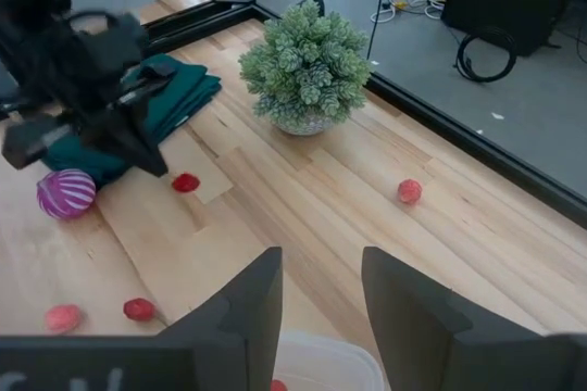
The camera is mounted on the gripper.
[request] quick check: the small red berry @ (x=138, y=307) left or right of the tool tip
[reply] Left, as far as I can tell.
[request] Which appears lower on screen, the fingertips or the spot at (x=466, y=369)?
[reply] The spot at (x=466, y=369) is lower in the image.
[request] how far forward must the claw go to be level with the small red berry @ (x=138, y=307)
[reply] 15.8 centimeters from the fingertips.
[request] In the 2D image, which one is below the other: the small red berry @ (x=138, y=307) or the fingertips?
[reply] In the 2D image, the small red berry @ (x=138, y=307) is below the fingertips.
